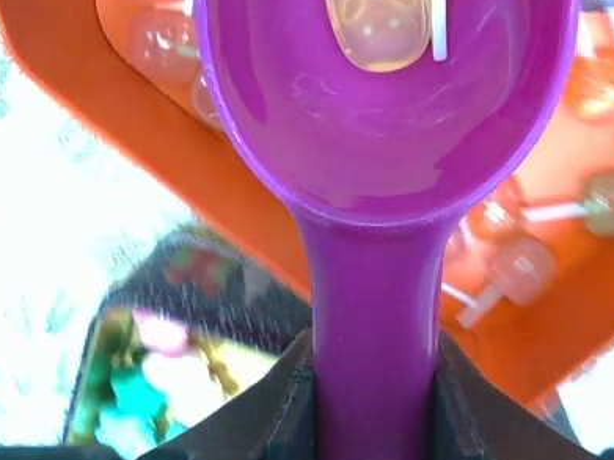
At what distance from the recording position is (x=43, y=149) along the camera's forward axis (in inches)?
9.15

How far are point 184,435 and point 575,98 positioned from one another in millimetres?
160

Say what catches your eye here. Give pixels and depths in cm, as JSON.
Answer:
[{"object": "purple scoop", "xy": [369, 118], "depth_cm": 10.4}]

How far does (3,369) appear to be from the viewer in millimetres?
273

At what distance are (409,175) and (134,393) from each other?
179 millimetres

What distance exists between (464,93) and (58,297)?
0.203m

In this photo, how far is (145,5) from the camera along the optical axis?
0.655 ft

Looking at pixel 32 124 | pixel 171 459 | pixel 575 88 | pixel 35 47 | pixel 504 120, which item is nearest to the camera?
pixel 171 459

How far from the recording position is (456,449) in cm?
7.6

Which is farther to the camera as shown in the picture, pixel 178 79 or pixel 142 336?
pixel 142 336

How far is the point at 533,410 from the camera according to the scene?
0.179 meters

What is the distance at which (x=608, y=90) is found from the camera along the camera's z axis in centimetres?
18.6

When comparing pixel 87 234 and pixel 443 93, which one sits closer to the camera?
pixel 443 93

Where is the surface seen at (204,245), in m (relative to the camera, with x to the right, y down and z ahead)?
(-0.036, 0.006, 0.225)

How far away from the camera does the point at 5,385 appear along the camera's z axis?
10.88 inches

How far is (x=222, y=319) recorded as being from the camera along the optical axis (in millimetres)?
187

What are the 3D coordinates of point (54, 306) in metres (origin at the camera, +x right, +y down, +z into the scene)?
(-0.100, 0.031, 0.257)

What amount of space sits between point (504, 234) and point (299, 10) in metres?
0.132
